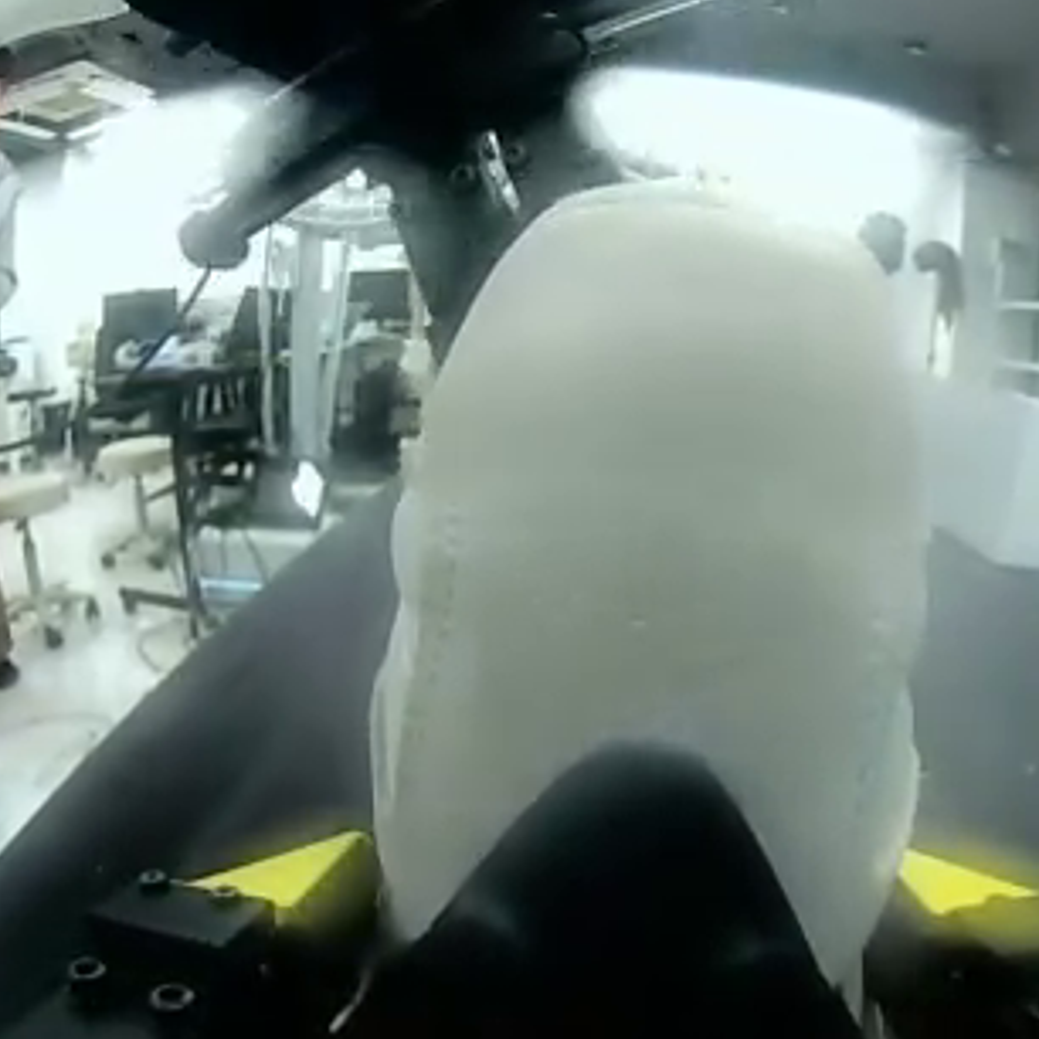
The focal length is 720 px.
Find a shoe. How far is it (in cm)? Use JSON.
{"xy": [650, 517], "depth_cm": 7.4}
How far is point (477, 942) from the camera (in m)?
0.068
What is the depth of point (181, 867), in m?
0.124
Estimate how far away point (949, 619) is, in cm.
29.5
